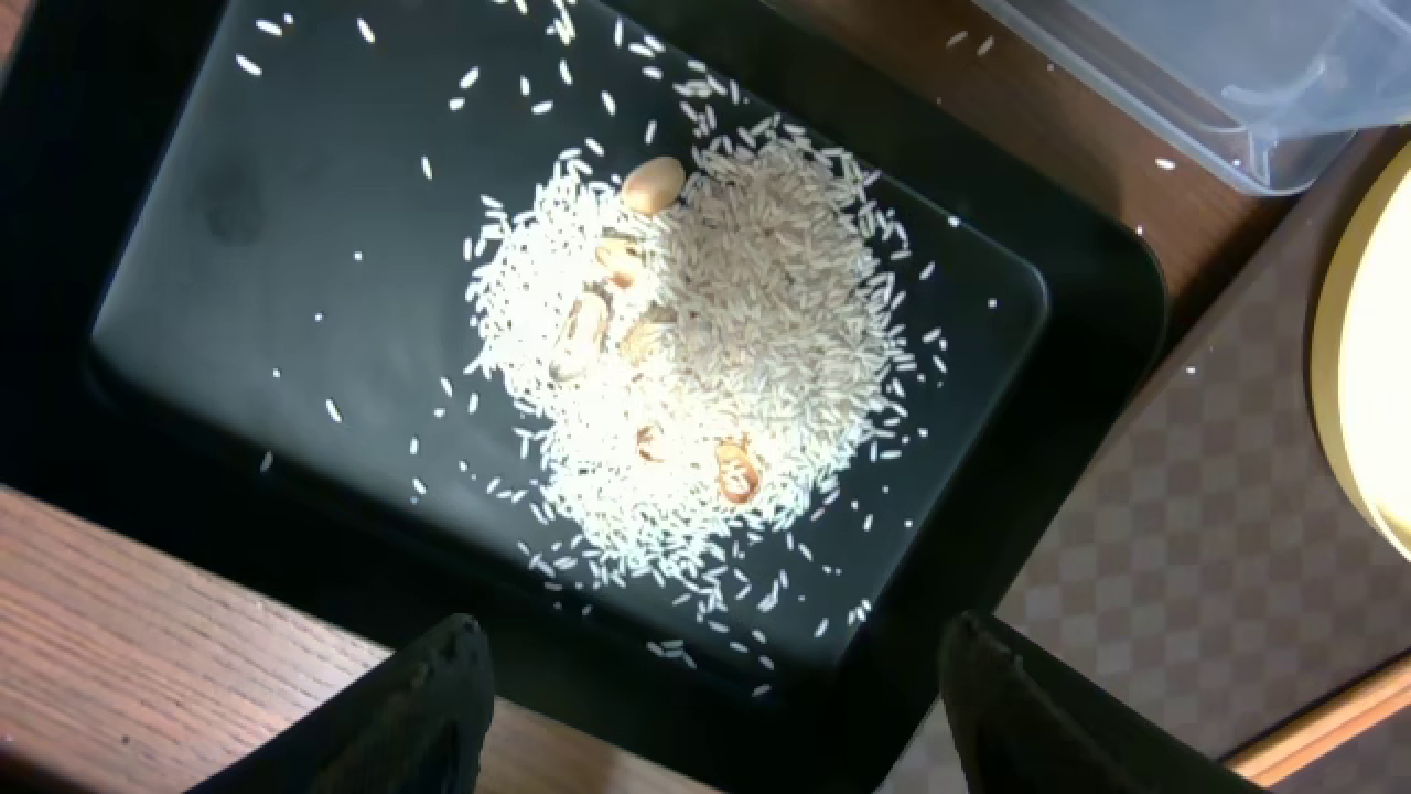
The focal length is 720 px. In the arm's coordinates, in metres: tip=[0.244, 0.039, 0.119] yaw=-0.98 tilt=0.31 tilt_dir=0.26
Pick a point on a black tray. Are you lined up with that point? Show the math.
Black tray: pixel (256, 188)
Spot straight below the gripper: (665, 441)
Error right in the picture: about -0.115 m
Error up in the picture: about 0.073 m
Picture right, in the arm's axes = (cos(yaw), sin(yaw)) = (cos(-0.98), sin(-0.98)) = (0.557, -0.830)
Picture up, in the arm's axes = (-sin(yaw), cos(yaw)) = (0.830, 0.557)
Move = error right * picture right + error up * picture up = -0.115 * (0.557, -0.830) + 0.073 * (0.830, 0.557) = (-0.003, 0.136) m
New position = tip + move = (0.244, 0.039) + (-0.003, 0.136) = (0.241, 0.175) m
Length of the move = sqrt((-0.003)^2 + 0.136^2) = 0.136 m
Lined up (within 0.02 m)? 0.136 >= 0.02, so no
